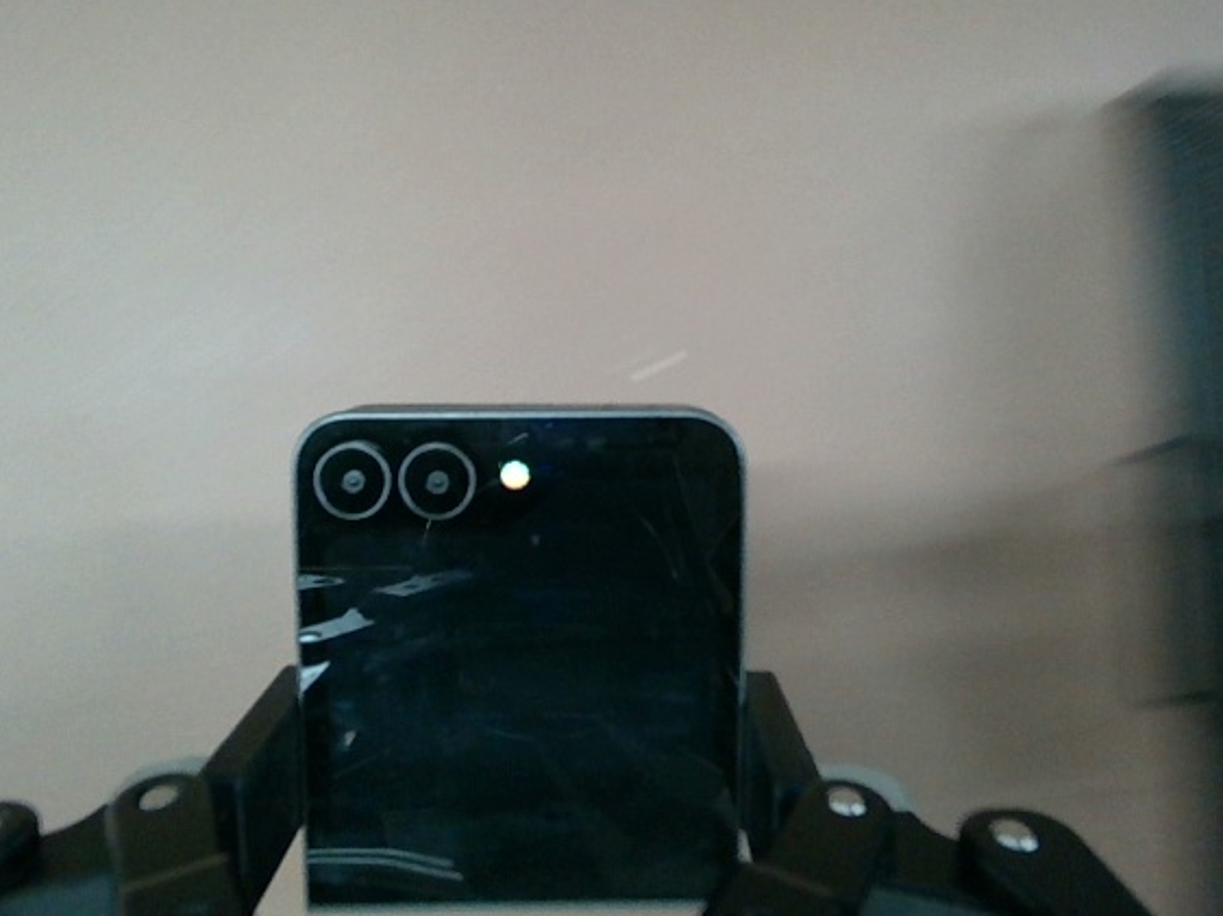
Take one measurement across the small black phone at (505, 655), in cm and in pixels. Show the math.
Real size: about 7.1 cm
Endpoints: (301, 655), (740, 655)
Size in the image = 740 - 301 = 439 px
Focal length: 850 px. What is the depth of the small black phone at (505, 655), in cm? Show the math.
Depth = focal length * real size / size in the image = 850 * 7.1 / 439 = 13.7 cm
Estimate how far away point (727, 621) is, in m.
0.138
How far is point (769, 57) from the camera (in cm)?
30.0
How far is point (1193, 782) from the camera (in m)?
0.294
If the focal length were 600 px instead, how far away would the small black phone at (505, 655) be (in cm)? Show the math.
Depth = focal length * real size / size in the image = 600 * 7.1 / 439 = 9.7 cm
